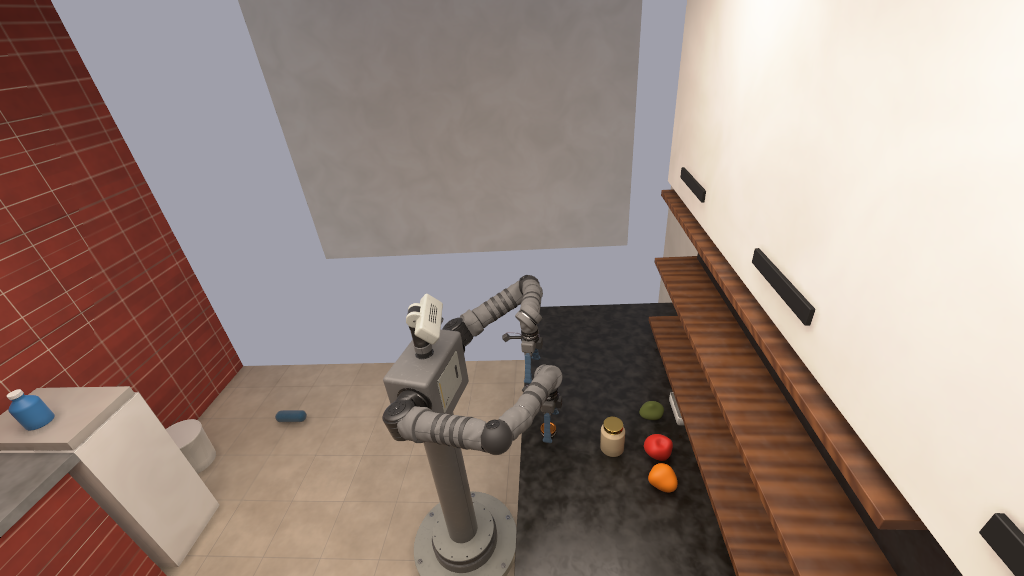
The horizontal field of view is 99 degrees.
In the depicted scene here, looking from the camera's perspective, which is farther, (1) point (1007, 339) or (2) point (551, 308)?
(2) point (551, 308)

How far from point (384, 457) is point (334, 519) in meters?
0.443

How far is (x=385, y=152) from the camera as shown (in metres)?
4.681

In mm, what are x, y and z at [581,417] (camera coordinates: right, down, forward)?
(279, 520, 1769)

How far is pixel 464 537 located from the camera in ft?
7.098

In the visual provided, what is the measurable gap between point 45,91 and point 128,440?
1.910 meters

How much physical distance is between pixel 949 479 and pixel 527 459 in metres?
1.235

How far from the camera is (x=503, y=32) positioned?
403.2 cm

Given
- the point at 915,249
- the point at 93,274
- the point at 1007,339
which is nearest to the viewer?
the point at 1007,339

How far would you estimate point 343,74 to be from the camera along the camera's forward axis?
430.2 cm

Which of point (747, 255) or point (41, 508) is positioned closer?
point (747, 255)

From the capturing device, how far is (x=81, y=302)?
2.486 m

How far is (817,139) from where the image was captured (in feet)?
2.660

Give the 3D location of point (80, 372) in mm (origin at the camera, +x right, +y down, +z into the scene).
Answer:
(-2419, 474, 2468)

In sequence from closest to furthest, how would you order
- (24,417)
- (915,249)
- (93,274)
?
(915,249)
(24,417)
(93,274)

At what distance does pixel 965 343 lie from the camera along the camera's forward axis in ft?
1.748

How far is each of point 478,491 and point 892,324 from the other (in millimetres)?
2361

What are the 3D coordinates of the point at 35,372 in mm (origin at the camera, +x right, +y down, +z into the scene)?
(-2440, 433, 2255)

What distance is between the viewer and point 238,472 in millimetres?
2826

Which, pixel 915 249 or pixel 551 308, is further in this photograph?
pixel 551 308

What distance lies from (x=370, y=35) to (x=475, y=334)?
359.8 cm

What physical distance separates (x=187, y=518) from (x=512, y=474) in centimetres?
179.8

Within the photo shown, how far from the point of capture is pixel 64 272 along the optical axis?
7.892 feet
